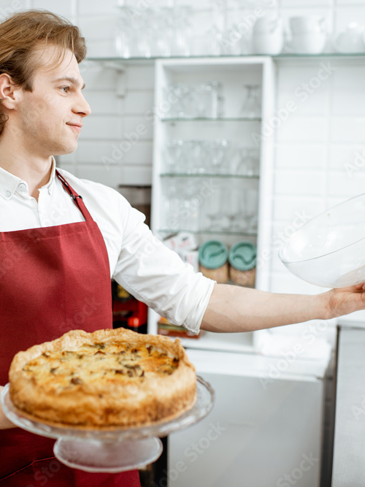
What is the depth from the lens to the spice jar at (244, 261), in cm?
279.9
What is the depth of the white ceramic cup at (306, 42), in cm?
256.6
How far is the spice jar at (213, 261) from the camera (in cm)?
286.7
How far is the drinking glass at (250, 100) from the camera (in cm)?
279.7
